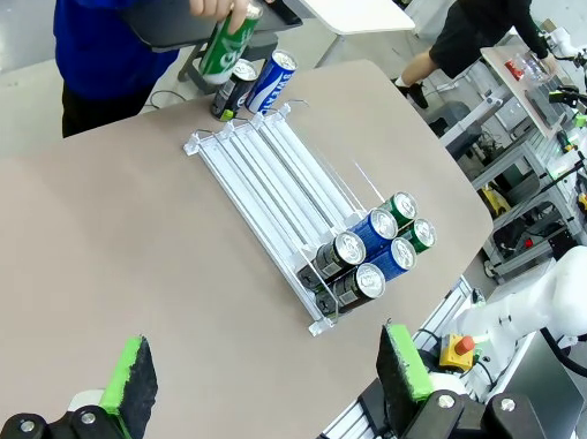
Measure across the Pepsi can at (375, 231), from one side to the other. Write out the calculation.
Actual span ≈ 5.2 cm
Edge pixels: (364, 218), (387, 244)
Span in the image = √((387 − 364)² + (244 − 218)²) = 35 px
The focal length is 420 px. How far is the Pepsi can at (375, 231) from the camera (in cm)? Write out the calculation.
Distance from the camera = focal length × actual span ÷ span in the image = 420 × 5.2 ÷ 35 = 62.4 cm
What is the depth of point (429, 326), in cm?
93.4
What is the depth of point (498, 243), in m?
2.270
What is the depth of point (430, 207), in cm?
89.3
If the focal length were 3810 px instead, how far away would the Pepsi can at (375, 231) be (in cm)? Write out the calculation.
Distance from the camera = focal length × actual span ÷ span in the image = 3810 × 5.2 ÷ 35 = 566.1 cm
